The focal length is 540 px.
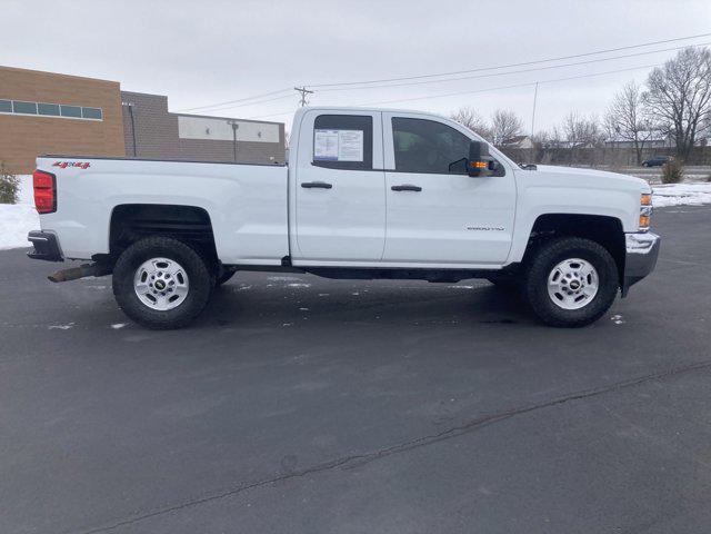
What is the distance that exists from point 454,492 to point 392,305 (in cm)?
362

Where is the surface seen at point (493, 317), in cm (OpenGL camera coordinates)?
(151, -55, -586)

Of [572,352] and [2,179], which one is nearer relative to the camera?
[572,352]

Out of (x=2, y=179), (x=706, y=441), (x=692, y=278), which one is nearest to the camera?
(x=706, y=441)

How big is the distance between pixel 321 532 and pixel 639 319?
15.3ft

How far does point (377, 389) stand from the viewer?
3.99 metres

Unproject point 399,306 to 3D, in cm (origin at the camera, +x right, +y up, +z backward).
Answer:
(51, -46, -629)

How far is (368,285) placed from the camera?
24.2 ft

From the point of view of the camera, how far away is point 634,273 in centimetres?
536

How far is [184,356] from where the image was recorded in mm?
4652

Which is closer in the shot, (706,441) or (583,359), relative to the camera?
(706,441)

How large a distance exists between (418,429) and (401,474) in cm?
51

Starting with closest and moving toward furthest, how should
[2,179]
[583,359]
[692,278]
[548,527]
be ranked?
1. [548,527]
2. [583,359]
3. [692,278]
4. [2,179]

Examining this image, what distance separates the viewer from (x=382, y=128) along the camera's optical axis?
17.3 ft

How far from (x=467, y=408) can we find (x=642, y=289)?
183 inches

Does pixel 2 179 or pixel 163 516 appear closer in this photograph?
pixel 163 516

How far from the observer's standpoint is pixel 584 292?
548cm

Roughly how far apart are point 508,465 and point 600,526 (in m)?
0.59

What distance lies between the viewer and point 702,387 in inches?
160

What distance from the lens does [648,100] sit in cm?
6962

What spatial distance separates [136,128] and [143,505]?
151 feet

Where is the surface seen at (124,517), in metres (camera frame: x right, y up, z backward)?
(-1.10, -1.20, -2.57)

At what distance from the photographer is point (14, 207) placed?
44.3ft
